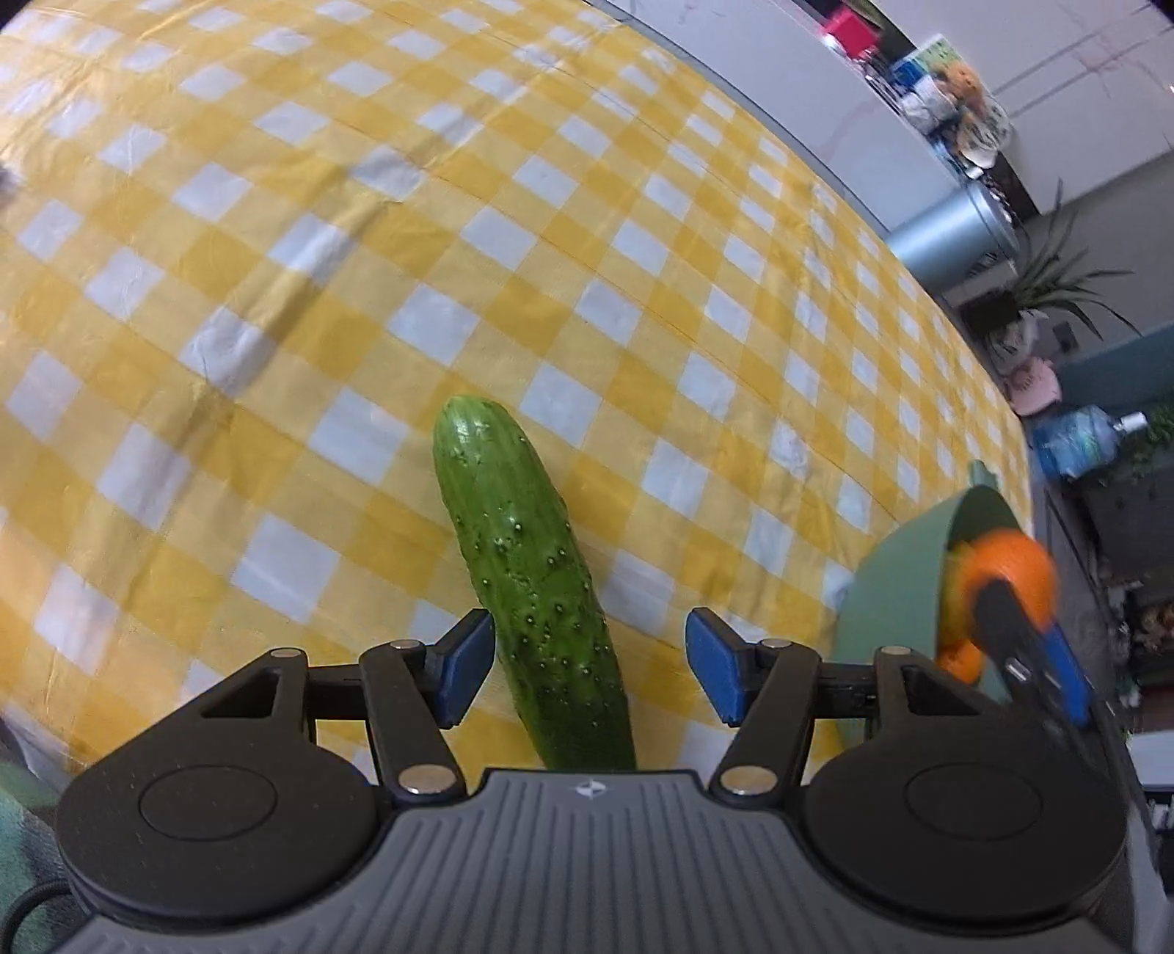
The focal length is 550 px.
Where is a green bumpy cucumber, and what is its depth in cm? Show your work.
Pixel: (527, 568)
Edge pixels: (482, 604), (586, 567)
Span in pixels = sqrt((586 - 482)^2 + (604 - 567)^2) = 110 px
Actual span: about 3.6 cm
Distance from the camera = focal length * actual span / span in pixels = 550 * 3.6 / 110 = 18.0 cm
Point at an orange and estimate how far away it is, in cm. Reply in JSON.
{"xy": [963, 660], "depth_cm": 28.9}
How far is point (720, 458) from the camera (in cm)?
26.6
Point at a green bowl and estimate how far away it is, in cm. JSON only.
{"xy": [894, 594], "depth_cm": 22.7}
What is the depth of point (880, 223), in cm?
143.2
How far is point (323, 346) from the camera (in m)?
0.19
